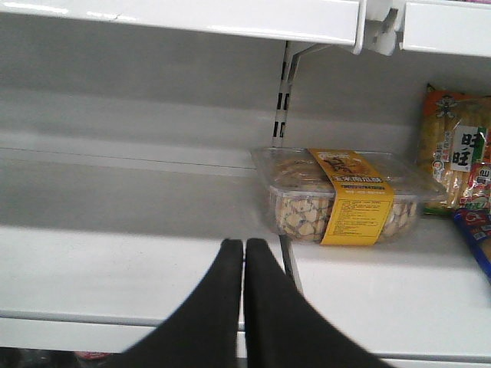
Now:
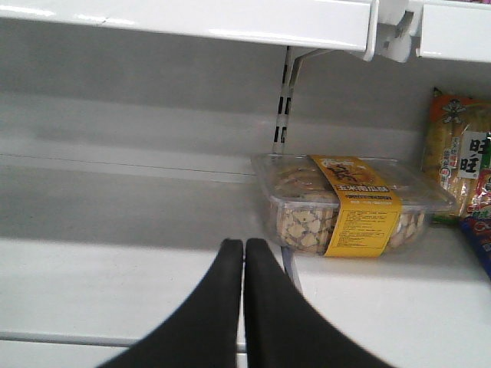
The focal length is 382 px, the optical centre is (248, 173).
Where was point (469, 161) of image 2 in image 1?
[461, 154]
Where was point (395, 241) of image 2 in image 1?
[389, 230]
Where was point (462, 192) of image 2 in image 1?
[455, 185]
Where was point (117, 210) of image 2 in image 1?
[122, 201]
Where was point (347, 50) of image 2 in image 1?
[338, 44]
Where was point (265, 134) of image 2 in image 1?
[264, 129]
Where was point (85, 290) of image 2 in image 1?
[93, 275]
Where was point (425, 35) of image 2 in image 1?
[408, 30]
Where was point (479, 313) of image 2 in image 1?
[468, 297]
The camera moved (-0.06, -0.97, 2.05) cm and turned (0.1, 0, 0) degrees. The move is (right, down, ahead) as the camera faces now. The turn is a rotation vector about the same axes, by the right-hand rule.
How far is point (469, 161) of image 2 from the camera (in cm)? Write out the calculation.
In image 1: (461, 154)
Lens distortion: small
With the camera's turn undone = (461, 154) rotated by (-0.1, 0, 0) degrees = (461, 155)
Parallax in x = 461 - 469 = -8 px, too small to triangulate
Depth ~ 57.5 cm
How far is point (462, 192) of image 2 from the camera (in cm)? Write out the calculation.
In image 1: (455, 185)
Lens distortion: small
With the camera's turn undone = (455, 185) rotated by (-0.1, 0, 0) degrees = (455, 186)
Parallax in x = 455 - 462 = -7 px, too small to triangulate
Depth ~ 57.7 cm
